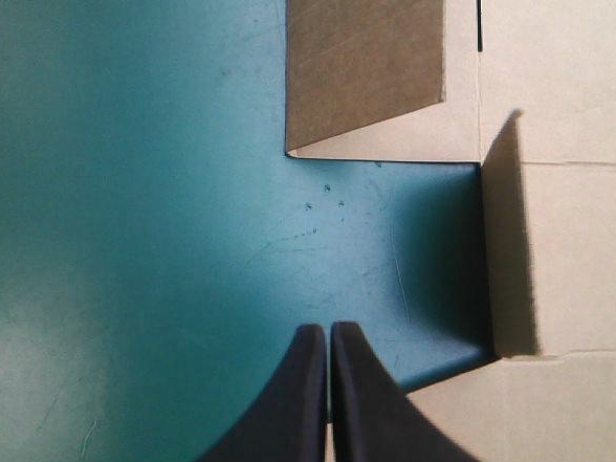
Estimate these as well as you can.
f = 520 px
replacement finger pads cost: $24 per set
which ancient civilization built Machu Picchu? The Inca
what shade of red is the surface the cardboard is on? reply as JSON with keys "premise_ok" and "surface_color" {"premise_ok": false, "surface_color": "teal, not red"}
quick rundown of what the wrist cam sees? Tan cardboard with folded flaps, probably an open box, runs along the top and right side. It sits on a scuffed teal surface that fills most of the left. Dark gripper fingers poke in from the bottom edge.
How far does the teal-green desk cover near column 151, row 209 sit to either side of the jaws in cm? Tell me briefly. Looks like 8.4 cm left.
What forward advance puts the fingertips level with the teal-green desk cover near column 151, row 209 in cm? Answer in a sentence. I'd say 13.9 cm.
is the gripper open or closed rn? It looks closed, with the two black fingers pressed together.
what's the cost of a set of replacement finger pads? A set of replacement finger pads costs $24.
